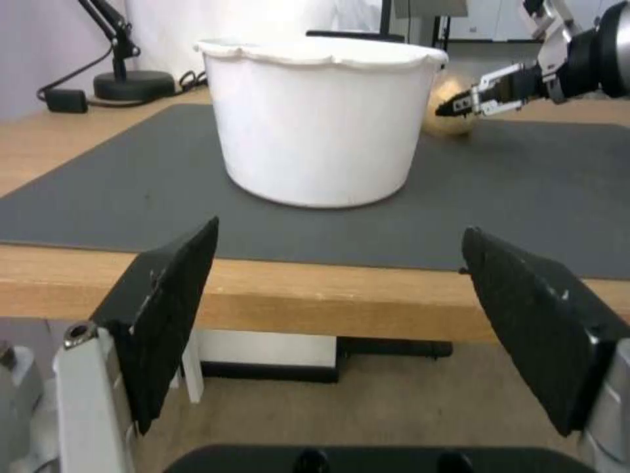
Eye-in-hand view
the point at <270, 163> observed depth (centimeters) ... 26.6
depth to the point at <144, 387> (centimeters) ... 7.9
the point at <138, 204> camera distance (centimeters) ... 27.9
the point at <13, 269> distance to camera (centimeters) ... 21.0
the point at <455, 232> vs the point at <474, 420> closest ... point at <455, 232>
the point at <621, 218> range from camera (centimeters) ... 29.8
